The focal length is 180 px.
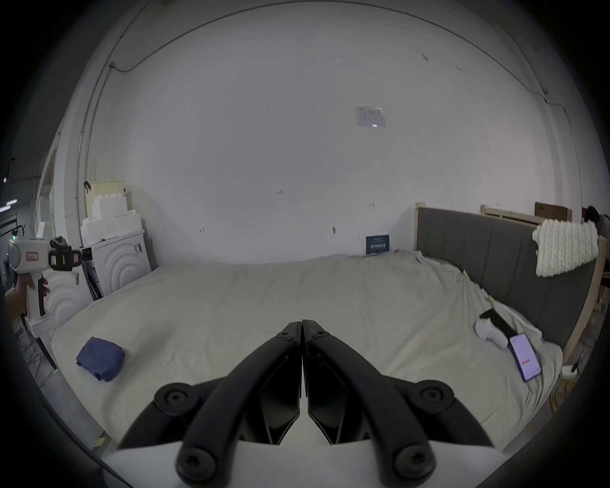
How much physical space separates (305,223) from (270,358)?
1.146 metres

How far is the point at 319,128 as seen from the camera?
104.7cm

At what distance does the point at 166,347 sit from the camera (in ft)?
1.307

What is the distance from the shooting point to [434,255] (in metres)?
0.861

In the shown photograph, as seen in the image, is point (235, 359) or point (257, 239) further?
point (257, 239)

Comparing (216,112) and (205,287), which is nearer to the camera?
(205,287)

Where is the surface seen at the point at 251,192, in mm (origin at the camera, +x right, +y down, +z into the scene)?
(-367, -352, 1159)

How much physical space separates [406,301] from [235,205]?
3.790ft

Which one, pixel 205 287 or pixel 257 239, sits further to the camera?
pixel 257 239

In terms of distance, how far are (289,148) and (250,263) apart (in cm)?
84.8

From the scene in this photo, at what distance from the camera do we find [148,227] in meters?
1.244

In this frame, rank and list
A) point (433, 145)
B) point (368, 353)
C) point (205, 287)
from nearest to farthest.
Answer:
point (368, 353), point (205, 287), point (433, 145)

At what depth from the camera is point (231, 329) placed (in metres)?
0.522

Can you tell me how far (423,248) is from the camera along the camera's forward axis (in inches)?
39.24

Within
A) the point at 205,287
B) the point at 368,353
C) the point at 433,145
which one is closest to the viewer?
the point at 368,353

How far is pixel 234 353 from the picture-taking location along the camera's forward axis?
420mm

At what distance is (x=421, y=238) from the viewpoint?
1010mm

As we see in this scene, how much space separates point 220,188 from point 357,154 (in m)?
0.974

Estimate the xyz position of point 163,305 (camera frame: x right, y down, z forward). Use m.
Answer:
(-0.657, 0.283, 0.635)

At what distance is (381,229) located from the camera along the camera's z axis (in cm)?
118.3

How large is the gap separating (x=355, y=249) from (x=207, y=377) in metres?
1.115

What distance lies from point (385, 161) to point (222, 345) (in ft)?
4.375

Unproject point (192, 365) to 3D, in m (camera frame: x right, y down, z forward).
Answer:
(-0.308, 0.329, 0.356)
